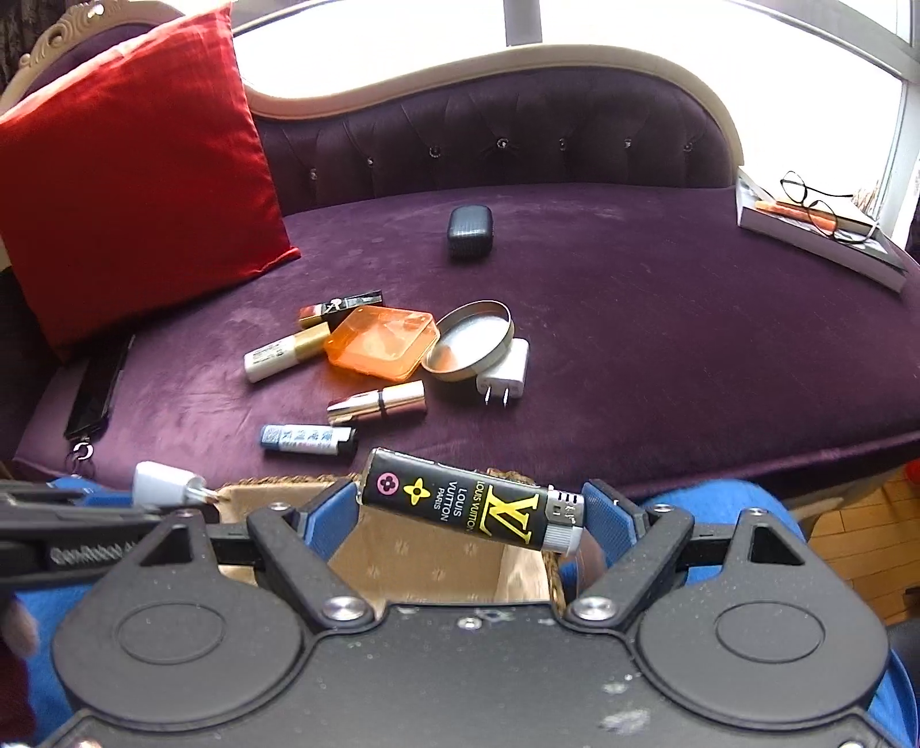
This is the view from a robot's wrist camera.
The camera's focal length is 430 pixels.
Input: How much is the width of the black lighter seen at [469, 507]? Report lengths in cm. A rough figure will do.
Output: About 2 centimeters
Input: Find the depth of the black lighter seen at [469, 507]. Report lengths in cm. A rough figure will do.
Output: About 13 centimeters
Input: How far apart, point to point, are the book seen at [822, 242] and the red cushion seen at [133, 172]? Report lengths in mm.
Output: About 811 millimeters
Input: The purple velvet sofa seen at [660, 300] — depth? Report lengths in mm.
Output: About 353 millimeters
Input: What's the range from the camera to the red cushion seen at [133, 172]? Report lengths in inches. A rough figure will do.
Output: About 13 inches
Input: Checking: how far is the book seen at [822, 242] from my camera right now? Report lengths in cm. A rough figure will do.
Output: About 37 centimeters
